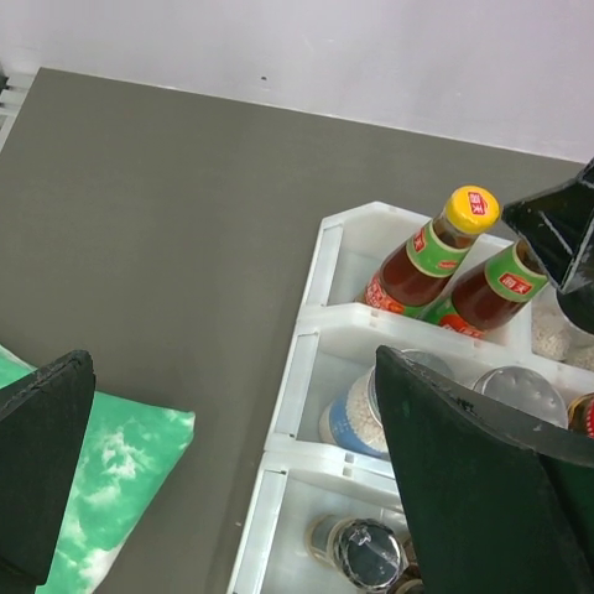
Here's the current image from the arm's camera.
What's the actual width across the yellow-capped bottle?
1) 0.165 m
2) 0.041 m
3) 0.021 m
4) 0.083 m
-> 2)
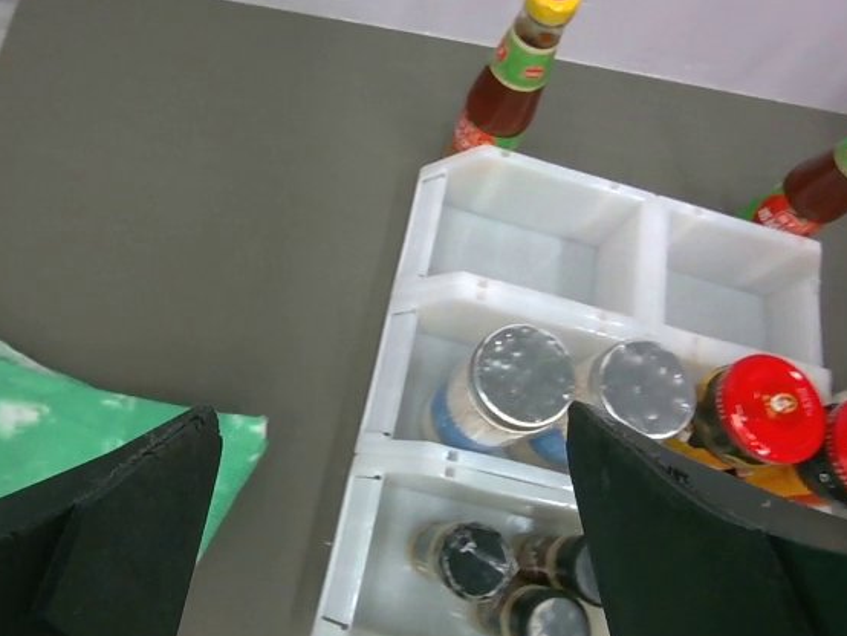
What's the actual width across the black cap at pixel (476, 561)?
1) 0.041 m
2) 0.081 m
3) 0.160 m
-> 1)
